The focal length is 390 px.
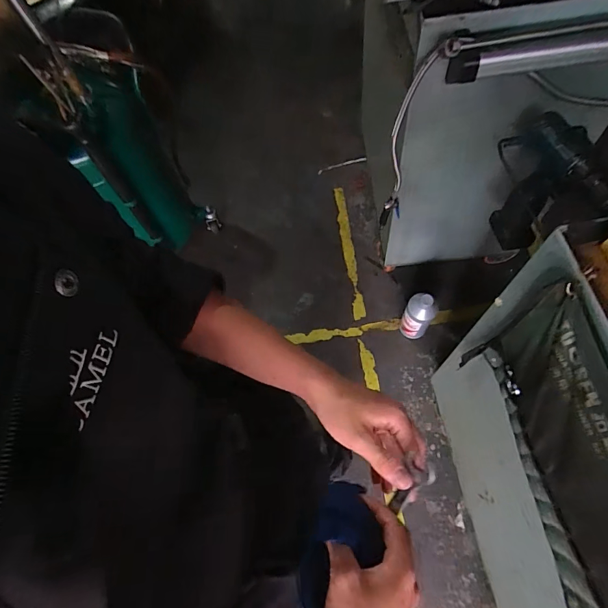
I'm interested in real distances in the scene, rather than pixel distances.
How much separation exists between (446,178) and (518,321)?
0.556m

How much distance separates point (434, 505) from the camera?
1.245 metres

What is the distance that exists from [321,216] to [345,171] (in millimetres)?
316

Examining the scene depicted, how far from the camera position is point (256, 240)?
1.720 m

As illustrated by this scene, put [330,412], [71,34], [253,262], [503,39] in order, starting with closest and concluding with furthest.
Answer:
[330,412]
[503,39]
[71,34]
[253,262]

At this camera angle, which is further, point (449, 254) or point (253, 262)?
point (253, 262)

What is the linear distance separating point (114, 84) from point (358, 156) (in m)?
1.063

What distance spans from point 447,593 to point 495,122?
1284 millimetres

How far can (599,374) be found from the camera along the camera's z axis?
1.478 feet

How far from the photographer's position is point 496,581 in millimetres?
912

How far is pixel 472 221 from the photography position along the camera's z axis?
1.159m

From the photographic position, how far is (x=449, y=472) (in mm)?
1273

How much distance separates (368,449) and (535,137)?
1.677 ft

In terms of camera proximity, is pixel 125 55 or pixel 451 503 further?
pixel 451 503

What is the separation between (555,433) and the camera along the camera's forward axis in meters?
0.522

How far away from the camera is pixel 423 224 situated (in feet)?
3.878

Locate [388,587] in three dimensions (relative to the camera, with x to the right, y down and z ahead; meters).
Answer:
(0.069, 0.232, 0.322)

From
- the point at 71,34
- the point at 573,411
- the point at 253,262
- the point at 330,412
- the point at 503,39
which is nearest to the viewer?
the point at 330,412

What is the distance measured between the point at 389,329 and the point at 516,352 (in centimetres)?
87.6

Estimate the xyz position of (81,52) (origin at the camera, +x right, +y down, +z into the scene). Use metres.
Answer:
(-0.624, -0.704, 1.101)

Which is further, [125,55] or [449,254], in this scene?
[449,254]

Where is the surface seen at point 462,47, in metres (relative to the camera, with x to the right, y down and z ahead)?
(0.265, -0.427, 0.654)

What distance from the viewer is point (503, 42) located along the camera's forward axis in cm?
66.9
